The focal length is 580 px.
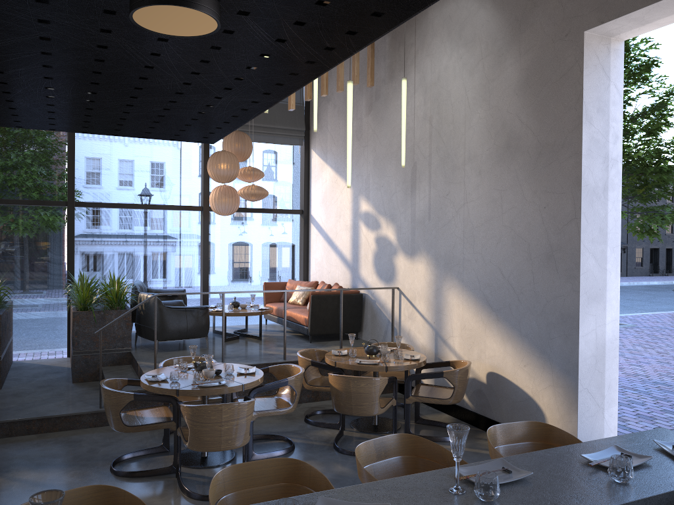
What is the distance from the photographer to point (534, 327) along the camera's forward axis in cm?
554

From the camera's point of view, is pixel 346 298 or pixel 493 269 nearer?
pixel 493 269

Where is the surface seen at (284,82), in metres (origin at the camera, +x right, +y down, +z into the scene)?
(-0.11, -0.35, 1.21)

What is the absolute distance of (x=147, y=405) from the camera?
20.9 feet

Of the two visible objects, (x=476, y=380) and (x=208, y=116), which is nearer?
(x=208, y=116)

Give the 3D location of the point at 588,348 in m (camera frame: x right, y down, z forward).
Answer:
(2.20, 0.85, 5.12)

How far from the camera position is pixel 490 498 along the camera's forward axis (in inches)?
76.8

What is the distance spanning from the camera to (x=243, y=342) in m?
8.31

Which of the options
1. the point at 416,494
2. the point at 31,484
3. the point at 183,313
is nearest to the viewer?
the point at 416,494

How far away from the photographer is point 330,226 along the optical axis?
9756 millimetres

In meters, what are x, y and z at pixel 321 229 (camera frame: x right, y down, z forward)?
(-0.27, -0.39, 10.10)

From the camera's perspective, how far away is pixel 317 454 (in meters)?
5.45

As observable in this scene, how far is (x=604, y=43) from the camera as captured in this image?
5139mm

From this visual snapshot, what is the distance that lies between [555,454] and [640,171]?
522 inches

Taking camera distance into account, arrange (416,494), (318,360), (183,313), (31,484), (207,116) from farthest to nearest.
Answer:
(183,313) → (318,360) → (31,484) → (416,494) → (207,116)

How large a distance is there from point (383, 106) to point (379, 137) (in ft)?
1.43

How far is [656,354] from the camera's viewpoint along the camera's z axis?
433 inches

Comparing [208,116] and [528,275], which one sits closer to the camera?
[208,116]

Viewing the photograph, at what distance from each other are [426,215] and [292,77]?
20.1 ft

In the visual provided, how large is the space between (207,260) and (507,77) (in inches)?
231

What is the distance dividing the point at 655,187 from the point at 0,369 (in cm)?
1459

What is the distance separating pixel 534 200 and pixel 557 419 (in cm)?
204

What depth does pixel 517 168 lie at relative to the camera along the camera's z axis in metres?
5.77
